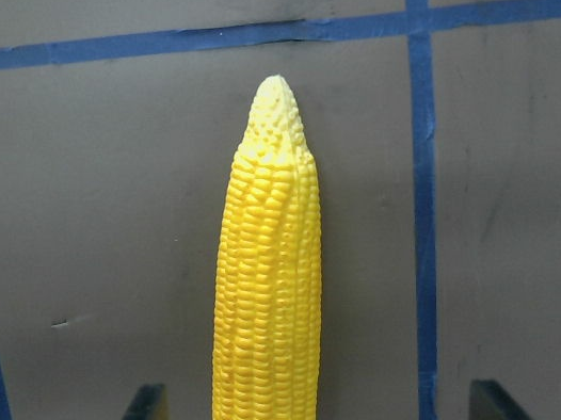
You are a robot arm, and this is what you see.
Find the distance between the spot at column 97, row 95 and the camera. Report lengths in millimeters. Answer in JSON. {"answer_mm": 240}
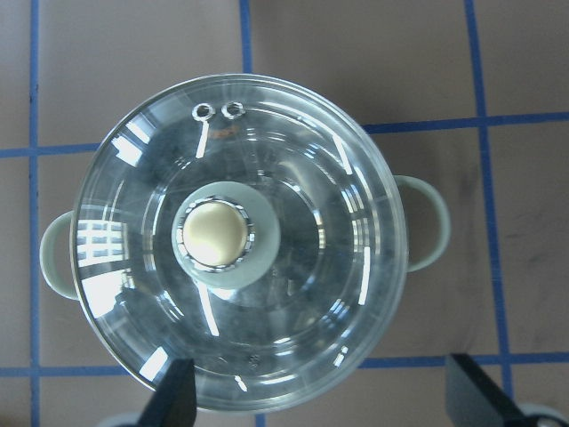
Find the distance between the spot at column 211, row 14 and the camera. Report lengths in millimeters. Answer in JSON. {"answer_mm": 454}
